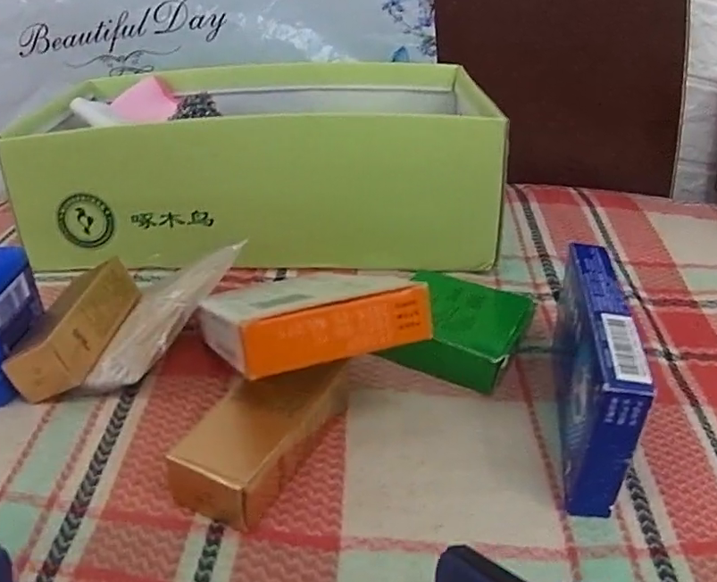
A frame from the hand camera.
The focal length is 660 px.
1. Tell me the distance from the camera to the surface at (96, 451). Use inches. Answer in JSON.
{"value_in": 9.3}
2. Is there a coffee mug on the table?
No, there isn't one.
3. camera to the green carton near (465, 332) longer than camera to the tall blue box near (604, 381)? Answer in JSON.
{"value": true}
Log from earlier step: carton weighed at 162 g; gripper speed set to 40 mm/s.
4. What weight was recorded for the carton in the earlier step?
The carton's recorded weight was 162 g.
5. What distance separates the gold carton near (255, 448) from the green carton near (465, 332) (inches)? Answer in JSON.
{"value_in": 4.6}
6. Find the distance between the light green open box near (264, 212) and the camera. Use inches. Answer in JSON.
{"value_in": 14.0}
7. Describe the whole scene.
A table is covered with a red, cream and green plaid cloth, with gold, orange-and-white, green and blue cartons scattered over it. Behind them is an open light green box with a few items inside, and a clear plastic-looking packet rests near its left side. In the background are a pale printed surface with writing and a dark brown panel.
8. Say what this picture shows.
Several small coloured cartons lie on a plaid tablecloth in front of an open light green box.
